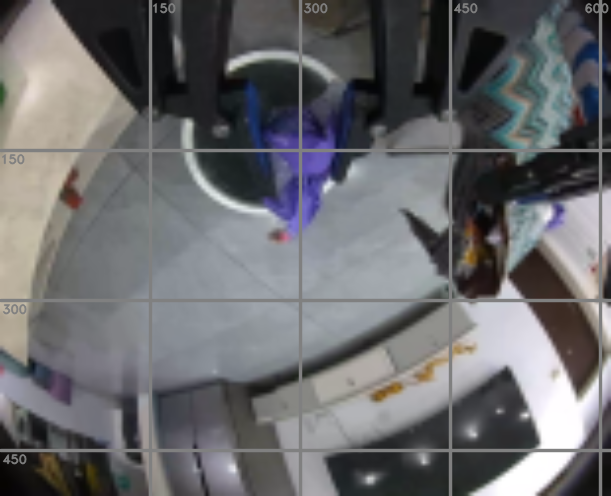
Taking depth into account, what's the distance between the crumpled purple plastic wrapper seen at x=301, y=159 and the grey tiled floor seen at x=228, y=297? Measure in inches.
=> 35.2in.
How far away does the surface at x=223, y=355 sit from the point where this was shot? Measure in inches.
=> 49.0in.
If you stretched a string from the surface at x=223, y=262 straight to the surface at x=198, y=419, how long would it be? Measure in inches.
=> 63.1in.
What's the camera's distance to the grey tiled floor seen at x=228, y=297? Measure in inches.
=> 35.0in.
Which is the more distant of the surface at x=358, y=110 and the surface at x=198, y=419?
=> The surface at x=198, y=419.
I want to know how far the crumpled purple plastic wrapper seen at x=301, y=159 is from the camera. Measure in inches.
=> 3.5in.
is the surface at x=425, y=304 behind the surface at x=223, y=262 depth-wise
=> Yes.
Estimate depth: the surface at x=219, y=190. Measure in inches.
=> 13.0in.
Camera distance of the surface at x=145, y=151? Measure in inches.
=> 18.4in.
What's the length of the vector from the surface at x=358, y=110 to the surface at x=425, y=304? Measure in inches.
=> 71.4in.
